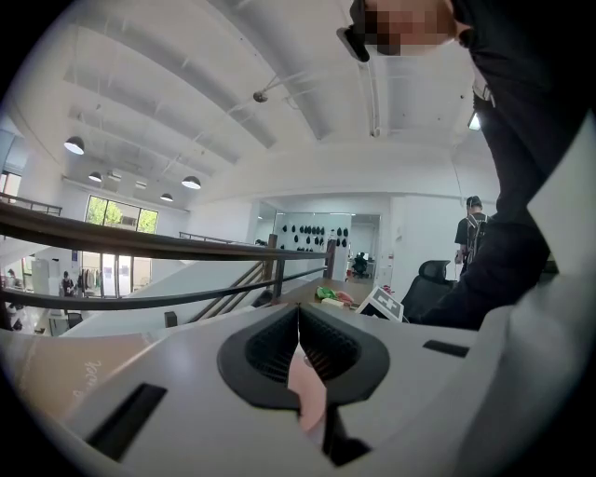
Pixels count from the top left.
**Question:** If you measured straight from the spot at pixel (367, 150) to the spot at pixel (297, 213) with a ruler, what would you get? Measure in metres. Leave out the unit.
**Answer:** 3.18

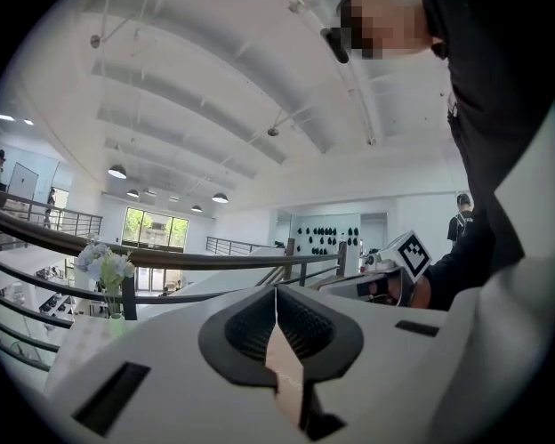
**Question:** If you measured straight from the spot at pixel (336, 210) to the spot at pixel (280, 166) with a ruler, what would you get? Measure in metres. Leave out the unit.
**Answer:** 2.43

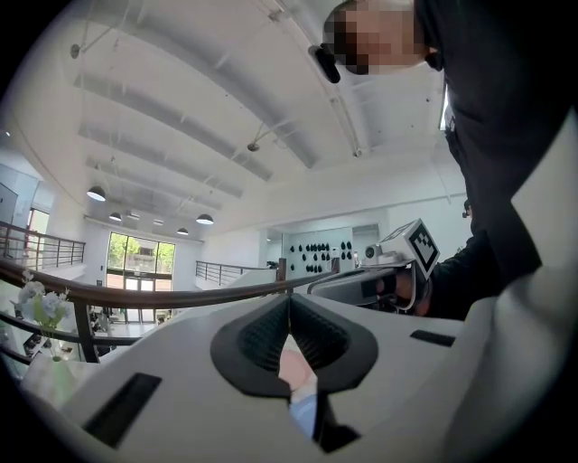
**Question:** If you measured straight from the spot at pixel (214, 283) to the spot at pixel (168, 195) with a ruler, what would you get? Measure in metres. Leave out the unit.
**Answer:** 4.04

